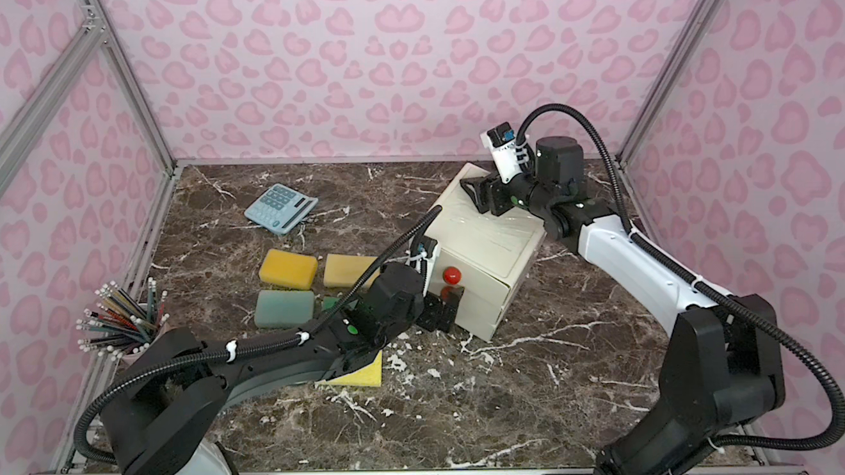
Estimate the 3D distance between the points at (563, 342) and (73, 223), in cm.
96.7
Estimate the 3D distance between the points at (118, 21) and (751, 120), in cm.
123.9
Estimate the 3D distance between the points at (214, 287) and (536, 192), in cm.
67.2
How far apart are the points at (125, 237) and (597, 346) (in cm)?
102.9
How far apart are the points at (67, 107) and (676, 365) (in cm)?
102.3
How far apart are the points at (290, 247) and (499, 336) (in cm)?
47.6
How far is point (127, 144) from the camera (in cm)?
109.8
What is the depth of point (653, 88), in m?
1.102
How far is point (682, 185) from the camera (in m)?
1.069
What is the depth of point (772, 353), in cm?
47.0
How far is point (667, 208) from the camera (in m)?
1.124
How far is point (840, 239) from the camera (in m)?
0.720
